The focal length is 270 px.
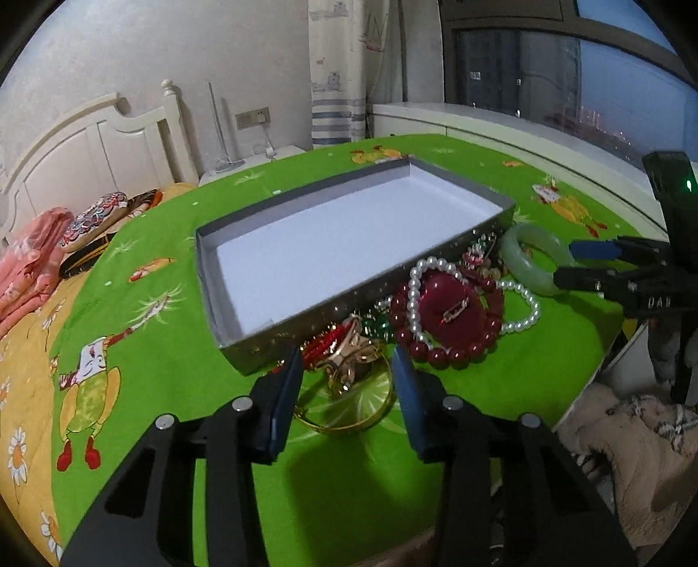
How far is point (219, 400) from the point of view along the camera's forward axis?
0.142 metres

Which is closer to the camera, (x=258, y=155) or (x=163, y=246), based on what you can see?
(x=163, y=246)

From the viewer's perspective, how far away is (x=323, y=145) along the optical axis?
3.470 feet

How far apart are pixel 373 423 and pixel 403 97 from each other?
3.789 feet

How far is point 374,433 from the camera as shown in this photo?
0.124 m

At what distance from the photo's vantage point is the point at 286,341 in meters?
0.156

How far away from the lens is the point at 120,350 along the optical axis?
171mm

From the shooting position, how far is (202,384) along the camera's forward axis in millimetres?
150

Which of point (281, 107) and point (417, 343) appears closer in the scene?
point (417, 343)

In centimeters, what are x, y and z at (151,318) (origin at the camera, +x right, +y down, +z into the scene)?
(-18.1, 2.8, 19.8)

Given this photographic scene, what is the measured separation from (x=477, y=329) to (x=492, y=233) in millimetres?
111

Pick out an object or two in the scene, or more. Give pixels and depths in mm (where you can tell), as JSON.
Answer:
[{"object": "gold bangle", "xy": [340, 428]}, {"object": "pearl strand", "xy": [524, 305]}, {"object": "white sill", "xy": [502, 127], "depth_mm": 435}, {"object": "shallow grey box", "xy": [349, 301], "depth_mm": 165}, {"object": "dark red bead bracelet", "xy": [449, 305]}]

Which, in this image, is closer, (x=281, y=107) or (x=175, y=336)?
(x=175, y=336)

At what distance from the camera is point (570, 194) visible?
0.321 meters

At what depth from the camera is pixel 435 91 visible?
2.976 ft

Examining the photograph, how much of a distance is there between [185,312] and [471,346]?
218 mm

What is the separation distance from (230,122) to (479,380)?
4.736ft

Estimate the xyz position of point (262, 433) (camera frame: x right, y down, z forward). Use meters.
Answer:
(-0.025, 0.042, 0.067)
